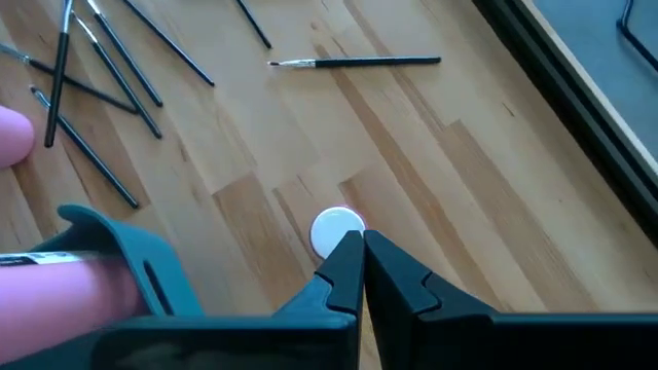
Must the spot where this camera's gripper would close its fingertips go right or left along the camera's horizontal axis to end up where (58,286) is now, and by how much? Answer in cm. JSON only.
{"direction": "left", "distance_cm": 14.5}

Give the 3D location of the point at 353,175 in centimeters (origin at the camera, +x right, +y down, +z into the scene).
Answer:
(1.4, -0.8, 26.6)

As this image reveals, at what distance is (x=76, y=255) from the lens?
0.186m

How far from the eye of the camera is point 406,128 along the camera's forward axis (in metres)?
0.271

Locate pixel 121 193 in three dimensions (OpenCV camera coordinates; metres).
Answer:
(-0.171, 0.007, 0.264)

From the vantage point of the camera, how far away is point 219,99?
278 mm

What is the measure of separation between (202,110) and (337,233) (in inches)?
7.18

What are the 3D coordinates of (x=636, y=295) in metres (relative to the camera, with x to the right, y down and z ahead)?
(0.226, 0.083, 0.248)

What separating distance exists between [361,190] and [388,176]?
0.080 ft

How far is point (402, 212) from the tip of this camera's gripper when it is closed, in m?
0.158

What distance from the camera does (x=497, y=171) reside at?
0.868ft

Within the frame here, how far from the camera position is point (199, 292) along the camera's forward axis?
25.4 centimetres

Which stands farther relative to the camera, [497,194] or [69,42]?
[69,42]

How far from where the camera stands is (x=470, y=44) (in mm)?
281

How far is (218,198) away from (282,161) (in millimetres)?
59

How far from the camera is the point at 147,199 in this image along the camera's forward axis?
266 mm

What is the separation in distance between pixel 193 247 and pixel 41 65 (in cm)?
20.6

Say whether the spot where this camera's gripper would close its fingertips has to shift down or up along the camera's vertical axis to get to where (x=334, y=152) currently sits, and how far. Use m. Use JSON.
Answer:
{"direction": "up", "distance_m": 0.045}

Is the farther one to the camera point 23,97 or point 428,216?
point 23,97

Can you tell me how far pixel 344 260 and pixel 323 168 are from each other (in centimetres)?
19.0

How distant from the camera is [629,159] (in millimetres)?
250

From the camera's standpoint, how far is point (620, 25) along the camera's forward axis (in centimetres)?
119.2

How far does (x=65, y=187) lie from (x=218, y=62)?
162 millimetres

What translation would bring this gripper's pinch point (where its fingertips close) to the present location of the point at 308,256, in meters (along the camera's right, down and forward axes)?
(-0.031, 0.037, 0.148)

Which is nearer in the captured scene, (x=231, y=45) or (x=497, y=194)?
(x=497, y=194)
